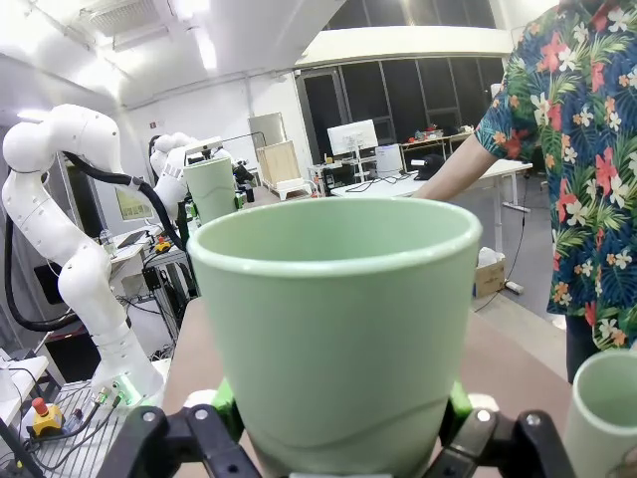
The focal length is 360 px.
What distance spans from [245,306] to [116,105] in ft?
19.012

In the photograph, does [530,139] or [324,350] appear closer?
[324,350]

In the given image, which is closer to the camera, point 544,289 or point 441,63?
point 544,289

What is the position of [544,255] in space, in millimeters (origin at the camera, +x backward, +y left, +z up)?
(-2620, -1908, -14)

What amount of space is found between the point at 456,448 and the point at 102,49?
4.295 m

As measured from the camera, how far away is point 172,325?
2.406 m

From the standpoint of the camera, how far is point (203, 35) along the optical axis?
3.394m

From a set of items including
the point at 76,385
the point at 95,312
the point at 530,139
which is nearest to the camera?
the point at 530,139

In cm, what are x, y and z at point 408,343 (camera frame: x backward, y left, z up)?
(-7.4, -1.9, -1.9)

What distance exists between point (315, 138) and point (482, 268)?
410.8cm

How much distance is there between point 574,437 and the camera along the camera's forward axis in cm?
19.7

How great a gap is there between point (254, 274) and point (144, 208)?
10.891ft

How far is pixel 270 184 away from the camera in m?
2.466

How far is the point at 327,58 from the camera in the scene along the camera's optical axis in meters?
5.123

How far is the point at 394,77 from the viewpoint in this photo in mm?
5609

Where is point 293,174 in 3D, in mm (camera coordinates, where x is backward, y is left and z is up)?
(-2401, 178, 539)

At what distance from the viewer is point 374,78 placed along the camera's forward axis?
5.573 m

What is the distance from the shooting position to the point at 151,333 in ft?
7.814

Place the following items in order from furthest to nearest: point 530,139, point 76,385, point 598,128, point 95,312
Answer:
point 76,385
point 95,312
point 530,139
point 598,128

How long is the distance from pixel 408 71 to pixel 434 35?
0.855 m

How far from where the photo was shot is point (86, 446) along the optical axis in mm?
645

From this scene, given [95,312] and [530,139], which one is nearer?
[530,139]

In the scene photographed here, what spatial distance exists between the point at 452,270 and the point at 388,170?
4760mm
